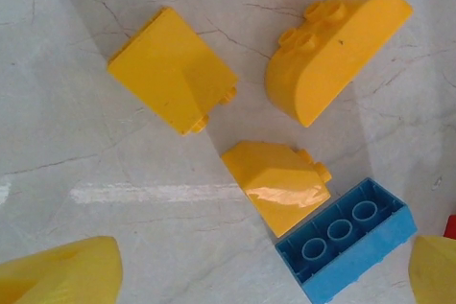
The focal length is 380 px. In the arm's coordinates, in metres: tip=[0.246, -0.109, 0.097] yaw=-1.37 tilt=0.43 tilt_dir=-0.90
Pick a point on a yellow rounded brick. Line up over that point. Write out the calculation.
Yellow rounded brick: at (330, 59)
Going straight down, the gripper lands at: (193, 149)
Gap right in the picture ≈ 0.046 m
Gap up in the picture ≈ 0.041 m
Picture right, in the arm's axes = (cos(yaw), sin(yaw)) = (cos(-1.37), sin(-1.37)) = (0.199, -0.980)
Picture up, in the arm's axes = (-sin(yaw), cos(yaw)) = (0.980, 0.199)
Move = gap right · picture right + gap up · picture up = 0.046 · (0.199, -0.980) + 0.041 · (0.980, 0.199) = (0.049, -0.037) m
Goal = tip + move = (0.246, -0.109) + (0.049, -0.037) = (0.295, -0.146) m
Length of the move = √(0.049² + (-0.037)²) = 0.061 m
Lined up already (within 0.02 m)? 0.061 ≥ 0.02, so no
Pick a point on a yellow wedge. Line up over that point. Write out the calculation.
Yellow wedge: at (170, 69)
Going straight down, the gripper lands at: (193, 149)
Gap right in the picture ≈ -0.010 m
Gap up in the picture ≈ 0.039 m
Picture right, in the arm's axes = (cos(yaw), sin(yaw)) = (cos(-1.37), sin(-1.37)) = (0.199, -0.980)
Picture up, in the arm's axes = (-sin(yaw), cos(yaw)) = (0.980, 0.199)
Move = gap right · picture right + gap up · picture up = -0.010 · (0.199, -0.980) + 0.039 · (0.980, 0.199) = (0.036, 0.018) m
Goal = tip + move = (0.246, -0.109) + (0.036, 0.018) = (0.282, -0.091) m
Length of the move = √(0.036² + 0.018²) = 0.040 m
Lined up already (within 0.02 m)? 0.040 ≥ 0.02, so no
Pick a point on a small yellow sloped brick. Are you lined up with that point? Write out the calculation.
Small yellow sloped brick: at (276, 184)
Going straight down, the gripper lands at: (193, 149)
Gap right in the picture ≈ 0.025 m
Gap up in the picture ≈ -0.007 m
Picture right, in the arm's axes = (cos(yaw), sin(yaw)) = (cos(-1.37), sin(-1.37)) = (0.199, -0.980)
Picture up, in the arm's axes = (-sin(yaw), cos(yaw)) = (0.980, 0.199)
Move = gap right · picture right + gap up · picture up = 0.025 · (0.199, -0.980) + (-0.007) · (0.980, 0.199) = (-0.002, -0.026) m
Goal = tip + move = (0.246, -0.109) + (-0.002, -0.026) = (0.244, -0.135) m
Length of the move = √((-0.002)² + (-0.026)²) = 0.026 m
Lined up (within 0.02 m)? 0.026 ≥ 0.02, so no
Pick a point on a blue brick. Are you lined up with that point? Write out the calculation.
Blue brick: at (345, 237)
Going straight down, the gripper lands at: (193, 149)
Gap right in the picture ≈ 0.066 m
Gap up in the picture ≈ -0.047 m
Picture right, in the arm's axes = (cos(yaw), sin(yaw)) = (cos(-1.37), sin(-1.37)) = (0.199, -0.980)
Picture up, in the arm's axes = (-sin(yaw), cos(yaw)) = (0.980, 0.199)
Move = gap right · picture right + gap up · picture up = 0.066 · (0.199, -0.980) + (-0.047) · (0.980, 0.199) = (-0.033, -0.074) m
Goal = tip + move = (0.246, -0.109) + (-0.033, -0.074) = (0.213, -0.183) m
Length of the move = √((-0.033)² + (-0.074)²) = 0.081 m
Lined up (within 0.02 m)? 0.081 ≥ 0.02, so no
